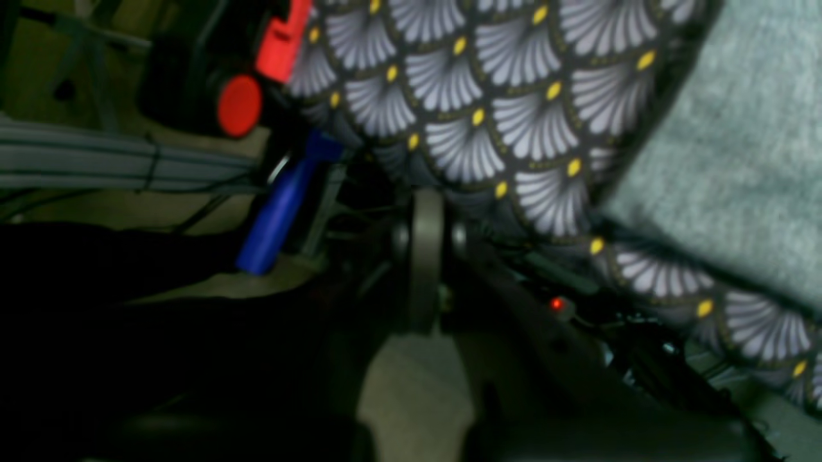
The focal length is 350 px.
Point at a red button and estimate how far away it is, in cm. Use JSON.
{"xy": [238, 104], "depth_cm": 13.1}
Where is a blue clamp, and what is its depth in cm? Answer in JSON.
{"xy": [283, 205], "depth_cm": 21.9}
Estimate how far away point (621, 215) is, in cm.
12.1
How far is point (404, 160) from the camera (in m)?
0.145
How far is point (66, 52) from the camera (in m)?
1.126
